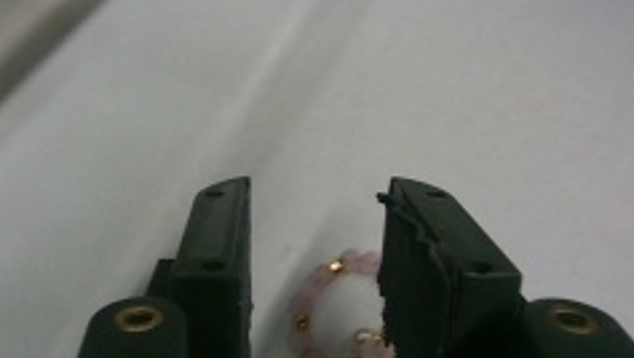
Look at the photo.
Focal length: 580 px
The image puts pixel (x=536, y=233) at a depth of 14 cm.
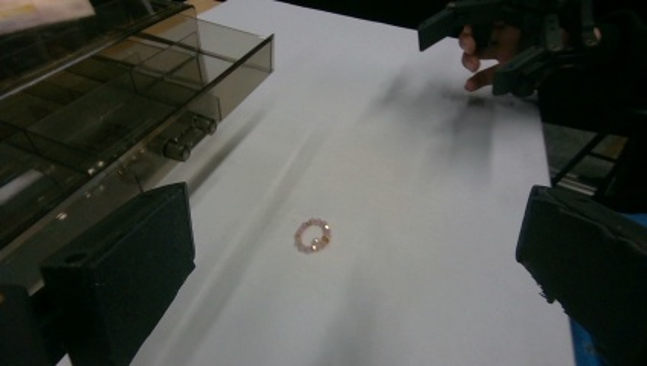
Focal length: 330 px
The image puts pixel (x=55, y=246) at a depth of 12 cm.
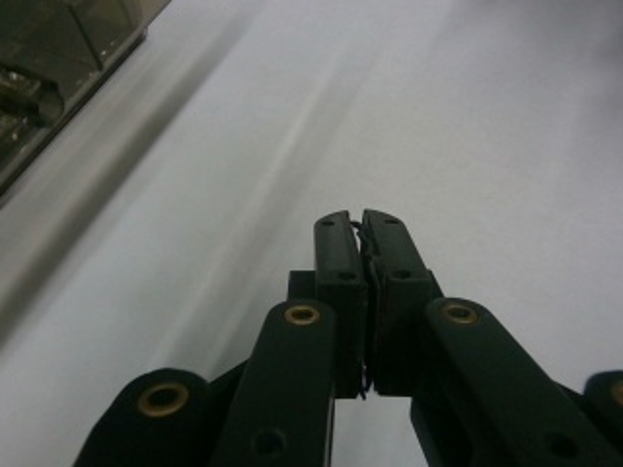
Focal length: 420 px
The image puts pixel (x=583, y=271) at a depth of 15 cm.
